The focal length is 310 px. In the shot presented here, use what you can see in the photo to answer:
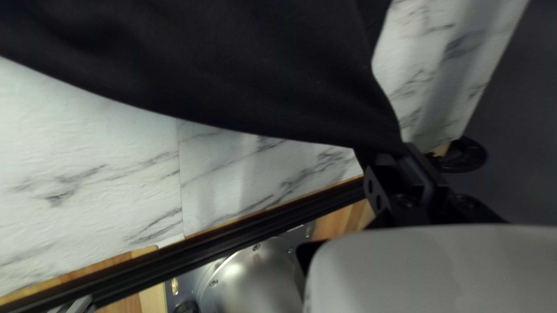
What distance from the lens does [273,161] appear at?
28.4cm

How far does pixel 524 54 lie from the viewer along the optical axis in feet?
1.51

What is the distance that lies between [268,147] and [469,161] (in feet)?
1.26

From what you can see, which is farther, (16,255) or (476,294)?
(16,255)

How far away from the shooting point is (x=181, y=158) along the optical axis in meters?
0.23

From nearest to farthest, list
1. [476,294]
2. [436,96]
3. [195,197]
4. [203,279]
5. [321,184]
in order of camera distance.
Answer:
[476,294], [195,197], [203,279], [321,184], [436,96]

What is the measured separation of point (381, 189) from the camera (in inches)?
5.19

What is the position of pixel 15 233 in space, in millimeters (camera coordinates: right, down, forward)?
(-161, 47, 185)

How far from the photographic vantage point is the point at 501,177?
535 millimetres

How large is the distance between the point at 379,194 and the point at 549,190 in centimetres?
51.3

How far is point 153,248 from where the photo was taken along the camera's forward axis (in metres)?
0.25

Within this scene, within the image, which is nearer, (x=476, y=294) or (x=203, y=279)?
(x=476, y=294)

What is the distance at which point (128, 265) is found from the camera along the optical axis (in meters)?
0.25

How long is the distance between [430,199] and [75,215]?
20.9 cm

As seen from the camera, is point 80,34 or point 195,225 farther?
point 195,225

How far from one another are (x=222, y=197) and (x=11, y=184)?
14.5 cm

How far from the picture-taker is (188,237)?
280mm

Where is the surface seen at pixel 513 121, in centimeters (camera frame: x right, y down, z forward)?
(36.5, -5.4, 49.7)

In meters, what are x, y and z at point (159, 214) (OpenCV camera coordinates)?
(-0.093, 0.046, 0.241)

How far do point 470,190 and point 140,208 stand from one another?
0.57 metres

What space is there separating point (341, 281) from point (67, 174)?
184mm

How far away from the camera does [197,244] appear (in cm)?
28.1

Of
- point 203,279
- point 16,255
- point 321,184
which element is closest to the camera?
point 16,255
